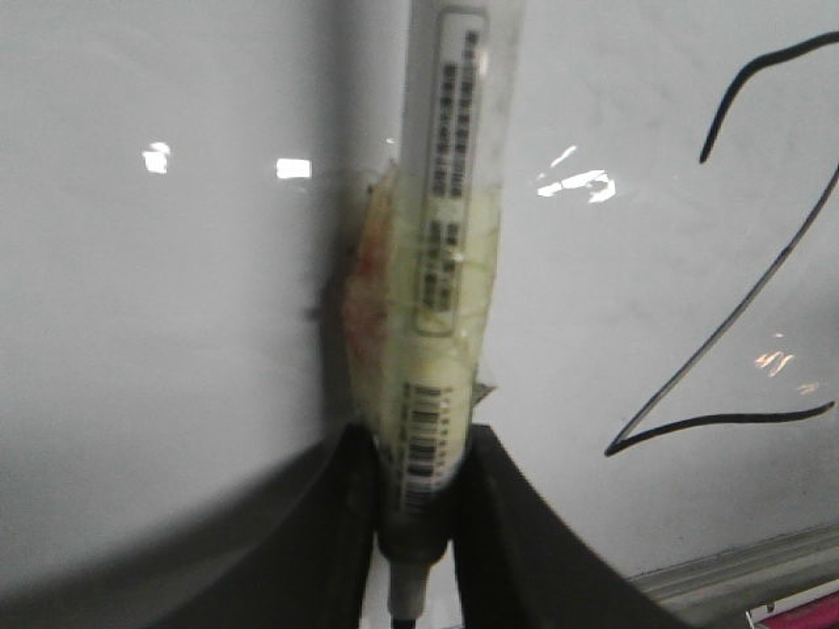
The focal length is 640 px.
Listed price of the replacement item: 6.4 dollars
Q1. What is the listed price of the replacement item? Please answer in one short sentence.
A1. The listed price of the replacement item is 6.4 dollars.

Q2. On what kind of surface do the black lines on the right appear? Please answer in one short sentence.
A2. The black lines appear on a glossy white surface resembling a whiteboard.

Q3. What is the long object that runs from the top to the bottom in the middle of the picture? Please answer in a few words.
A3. A white marker or pen

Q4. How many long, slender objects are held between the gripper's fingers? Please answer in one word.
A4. One

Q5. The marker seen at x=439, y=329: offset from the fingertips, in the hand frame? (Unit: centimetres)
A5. 0.3 cm right, then 3.6 cm up, then 1.7 cm back

